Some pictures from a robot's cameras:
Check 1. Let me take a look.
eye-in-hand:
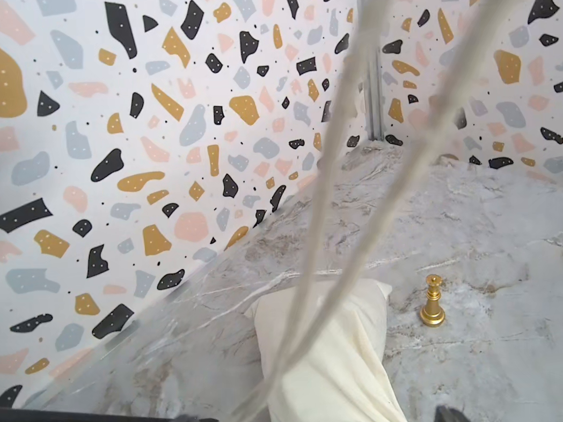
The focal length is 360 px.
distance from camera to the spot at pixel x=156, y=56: 52.4 centimetres
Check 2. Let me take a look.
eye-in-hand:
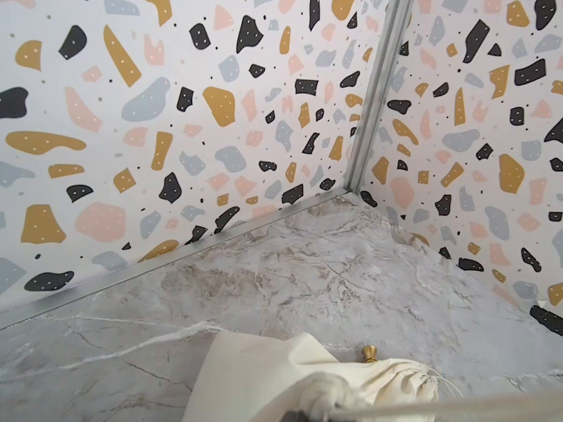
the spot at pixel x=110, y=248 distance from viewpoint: 50.8 centimetres
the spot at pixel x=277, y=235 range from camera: 57.1 centimetres
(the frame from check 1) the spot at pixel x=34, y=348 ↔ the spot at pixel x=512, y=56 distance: 85.6 centimetres
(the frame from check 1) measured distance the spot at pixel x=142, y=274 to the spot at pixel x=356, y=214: 36.3 centimetres
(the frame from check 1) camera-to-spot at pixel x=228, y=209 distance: 67.2 centimetres
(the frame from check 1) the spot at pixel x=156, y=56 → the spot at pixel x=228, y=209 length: 25.7 centimetres
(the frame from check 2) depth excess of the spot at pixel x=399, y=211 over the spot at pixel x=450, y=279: 20.9 centimetres
